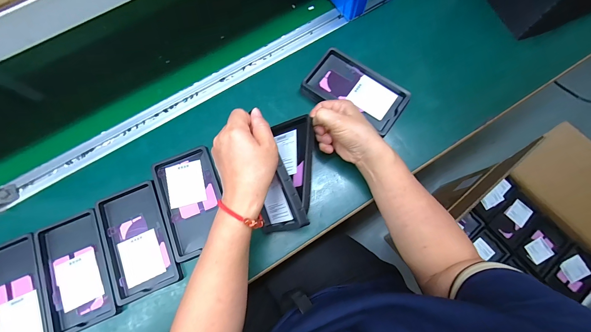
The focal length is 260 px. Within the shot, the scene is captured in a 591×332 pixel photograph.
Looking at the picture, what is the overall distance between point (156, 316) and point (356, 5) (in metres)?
0.597

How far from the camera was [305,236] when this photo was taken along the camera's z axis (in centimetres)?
39.8

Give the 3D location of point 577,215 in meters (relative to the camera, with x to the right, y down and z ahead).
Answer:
(0.980, 0.173, 0.901)

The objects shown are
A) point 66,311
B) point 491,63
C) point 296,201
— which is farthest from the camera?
point 491,63

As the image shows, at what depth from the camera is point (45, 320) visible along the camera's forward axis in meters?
0.362

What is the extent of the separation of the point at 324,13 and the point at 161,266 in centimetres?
53.0

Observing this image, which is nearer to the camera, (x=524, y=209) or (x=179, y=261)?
(x=179, y=261)

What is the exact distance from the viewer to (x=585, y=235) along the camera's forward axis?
924 millimetres

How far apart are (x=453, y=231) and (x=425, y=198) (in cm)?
5.5

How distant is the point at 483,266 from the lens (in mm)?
300

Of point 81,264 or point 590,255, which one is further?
point 590,255

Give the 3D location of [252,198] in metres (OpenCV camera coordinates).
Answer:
(-0.047, 0.036, 0.286)

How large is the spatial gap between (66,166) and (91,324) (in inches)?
9.96

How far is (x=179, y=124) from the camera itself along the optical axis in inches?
17.74

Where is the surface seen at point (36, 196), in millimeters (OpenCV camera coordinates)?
(-422, 50, 423)

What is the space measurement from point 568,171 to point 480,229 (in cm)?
34.7

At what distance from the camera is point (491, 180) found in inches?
28.24

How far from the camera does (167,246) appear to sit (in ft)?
1.267

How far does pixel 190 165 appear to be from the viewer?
425 millimetres

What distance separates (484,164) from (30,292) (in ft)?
4.810

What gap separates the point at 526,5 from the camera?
1.428 feet

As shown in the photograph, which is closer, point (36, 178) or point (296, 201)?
point (296, 201)

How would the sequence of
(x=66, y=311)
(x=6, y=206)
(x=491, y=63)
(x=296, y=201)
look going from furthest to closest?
1. (x=491, y=63)
2. (x=6, y=206)
3. (x=66, y=311)
4. (x=296, y=201)
